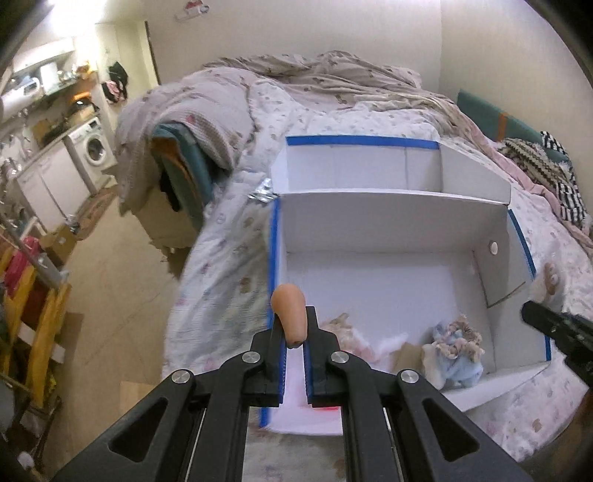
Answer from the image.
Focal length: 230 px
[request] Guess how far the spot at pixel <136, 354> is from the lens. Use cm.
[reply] Approx. 71.8 cm
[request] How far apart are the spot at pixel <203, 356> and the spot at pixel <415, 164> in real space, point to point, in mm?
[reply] Approx. 523 mm
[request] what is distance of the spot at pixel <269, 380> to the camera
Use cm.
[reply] Approx. 7.3 cm
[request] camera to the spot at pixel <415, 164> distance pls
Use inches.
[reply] Approx. 16.2 in
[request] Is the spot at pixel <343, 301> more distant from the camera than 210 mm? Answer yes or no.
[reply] Yes
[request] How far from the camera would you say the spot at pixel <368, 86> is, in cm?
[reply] Approx. 100.4 cm
